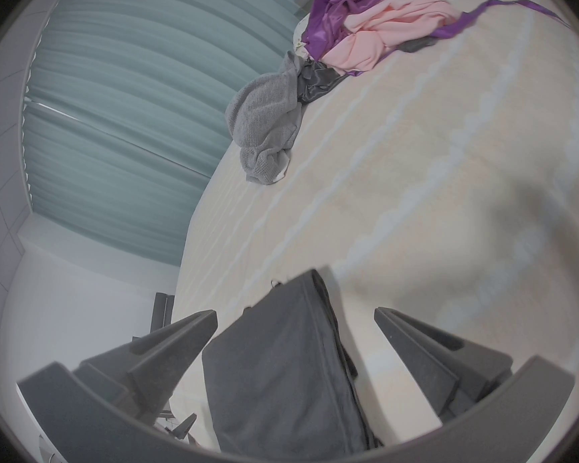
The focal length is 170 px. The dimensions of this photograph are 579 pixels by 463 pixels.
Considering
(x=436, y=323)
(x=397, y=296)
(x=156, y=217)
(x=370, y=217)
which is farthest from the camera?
(x=156, y=217)

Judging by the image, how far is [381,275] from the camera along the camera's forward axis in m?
0.111

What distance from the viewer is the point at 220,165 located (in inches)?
40.13

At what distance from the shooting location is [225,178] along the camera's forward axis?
67.4 centimetres

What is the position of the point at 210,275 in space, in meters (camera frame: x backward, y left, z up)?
(-0.419, 0.204, -0.113)

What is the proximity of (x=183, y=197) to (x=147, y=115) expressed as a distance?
0.844m

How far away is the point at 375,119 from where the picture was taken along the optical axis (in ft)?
0.502

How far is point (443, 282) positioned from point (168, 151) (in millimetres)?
1763

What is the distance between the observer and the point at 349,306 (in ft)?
0.402

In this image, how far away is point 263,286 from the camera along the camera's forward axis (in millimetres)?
218

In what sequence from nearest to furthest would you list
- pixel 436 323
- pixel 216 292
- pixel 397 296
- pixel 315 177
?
pixel 436 323 → pixel 397 296 → pixel 315 177 → pixel 216 292

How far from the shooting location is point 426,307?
82 millimetres

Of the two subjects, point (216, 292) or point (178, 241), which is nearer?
point (216, 292)

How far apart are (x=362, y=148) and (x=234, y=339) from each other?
273 millimetres

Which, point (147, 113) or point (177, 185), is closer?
point (147, 113)

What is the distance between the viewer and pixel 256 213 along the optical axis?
0.992ft

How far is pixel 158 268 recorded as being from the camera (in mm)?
2099

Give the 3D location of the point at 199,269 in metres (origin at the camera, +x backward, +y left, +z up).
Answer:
(-0.540, 0.303, -0.129)

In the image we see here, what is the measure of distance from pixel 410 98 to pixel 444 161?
3.46 inches

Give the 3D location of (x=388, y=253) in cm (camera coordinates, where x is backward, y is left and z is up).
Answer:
(-11.2, -7.0, -1.6)

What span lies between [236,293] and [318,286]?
0.182 metres

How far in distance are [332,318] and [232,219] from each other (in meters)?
0.343

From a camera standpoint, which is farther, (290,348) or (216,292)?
(216,292)
